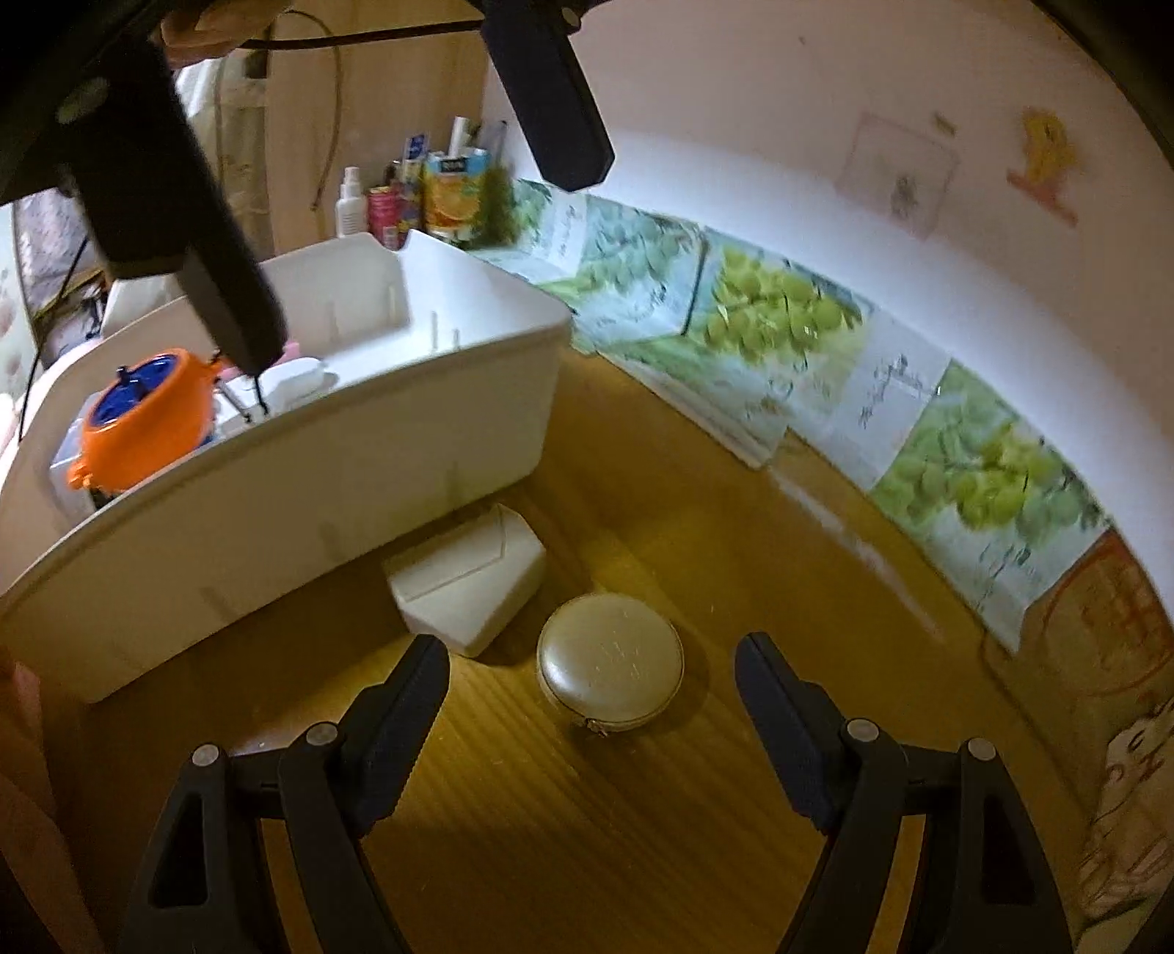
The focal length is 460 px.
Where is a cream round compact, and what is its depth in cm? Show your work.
Position in the image: (609, 654)
Edge pixels: (551, 616), (666, 706)
Span in pixels = √((666 - 551)² + (706 - 616)²) = 146 px
Actual span ≈ 5.2 cm
Distance = focal length · actual span / span in pixels = 460 · 5.2 / 146 = 16.4 cm
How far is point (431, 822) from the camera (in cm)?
11.9
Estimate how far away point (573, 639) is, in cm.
15.6
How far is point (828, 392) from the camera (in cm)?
29.1
